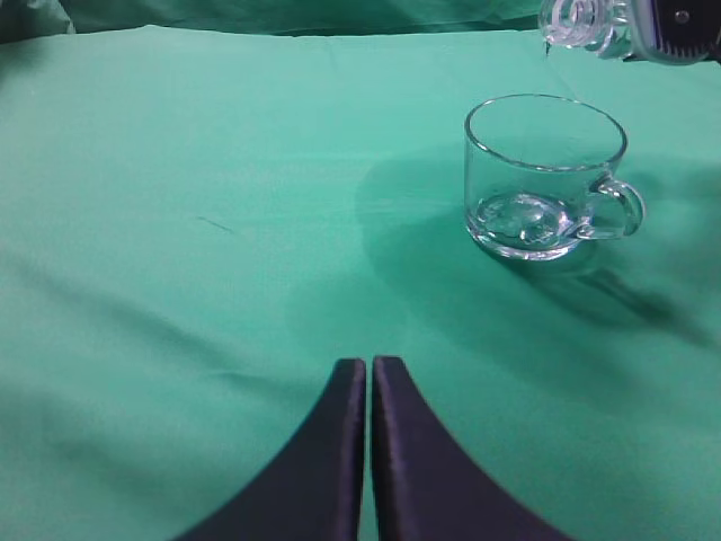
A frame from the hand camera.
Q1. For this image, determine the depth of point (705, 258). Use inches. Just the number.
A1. 13.1

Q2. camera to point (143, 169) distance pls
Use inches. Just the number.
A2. 16.6

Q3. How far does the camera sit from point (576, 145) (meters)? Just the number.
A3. 0.340

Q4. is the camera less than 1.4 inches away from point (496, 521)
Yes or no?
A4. no

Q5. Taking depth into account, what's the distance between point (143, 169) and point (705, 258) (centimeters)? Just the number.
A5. 38.5

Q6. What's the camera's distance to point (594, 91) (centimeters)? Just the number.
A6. 50.7

